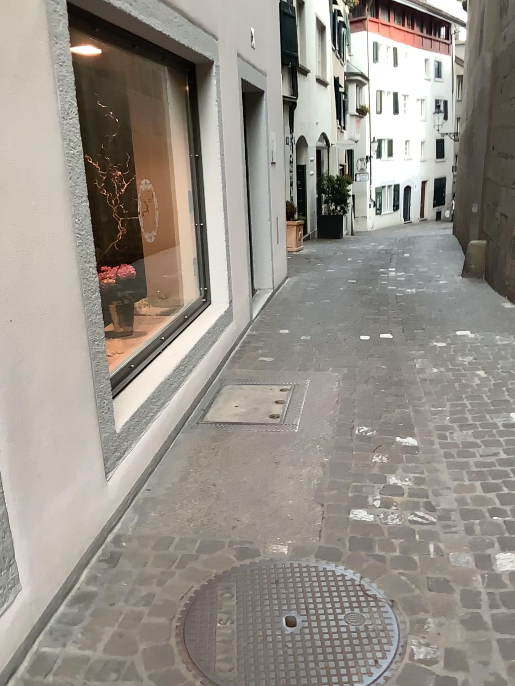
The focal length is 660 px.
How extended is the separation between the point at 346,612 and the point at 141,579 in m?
0.74

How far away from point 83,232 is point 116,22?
1153mm

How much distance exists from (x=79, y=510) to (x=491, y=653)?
1.45 meters

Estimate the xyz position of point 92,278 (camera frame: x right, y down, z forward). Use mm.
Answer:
(-630, -244, 2526)

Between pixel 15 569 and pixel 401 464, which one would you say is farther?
pixel 401 464

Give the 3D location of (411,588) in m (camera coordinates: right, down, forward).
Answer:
(0.53, 0.85, 2.27)

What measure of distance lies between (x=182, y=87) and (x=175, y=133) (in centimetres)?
33

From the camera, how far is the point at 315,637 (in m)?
2.04

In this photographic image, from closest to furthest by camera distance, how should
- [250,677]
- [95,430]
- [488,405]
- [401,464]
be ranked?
1. [250,677]
2. [95,430]
3. [401,464]
4. [488,405]

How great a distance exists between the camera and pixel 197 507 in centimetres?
283

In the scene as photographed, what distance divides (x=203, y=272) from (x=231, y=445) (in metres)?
1.84

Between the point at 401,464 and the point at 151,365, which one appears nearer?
the point at 401,464

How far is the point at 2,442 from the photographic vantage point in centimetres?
190

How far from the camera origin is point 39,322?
2.13m

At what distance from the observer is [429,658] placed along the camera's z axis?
1.95 m

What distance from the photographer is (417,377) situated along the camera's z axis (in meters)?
4.38

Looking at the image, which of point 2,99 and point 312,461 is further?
point 312,461

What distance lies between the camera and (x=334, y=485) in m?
3.00

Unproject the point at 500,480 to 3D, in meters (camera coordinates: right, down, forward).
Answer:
(1.10, 0.62, 2.94)

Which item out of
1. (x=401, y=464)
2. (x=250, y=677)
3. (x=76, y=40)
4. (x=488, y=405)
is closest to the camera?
(x=250, y=677)

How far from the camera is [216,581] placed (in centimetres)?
233

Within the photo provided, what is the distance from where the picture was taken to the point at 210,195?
4.84 m

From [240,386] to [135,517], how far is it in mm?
1650
